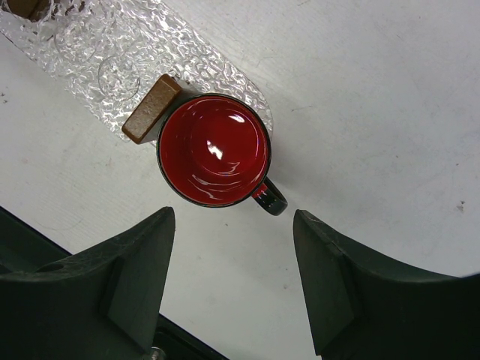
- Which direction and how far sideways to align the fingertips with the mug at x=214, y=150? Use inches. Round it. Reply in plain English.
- With respect to the gripper tips, the lateral displacement of the mug at x=214, y=150 is 1 inch to the left.
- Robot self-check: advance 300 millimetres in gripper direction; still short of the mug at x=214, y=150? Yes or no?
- No.
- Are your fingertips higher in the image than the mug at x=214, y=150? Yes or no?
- No.
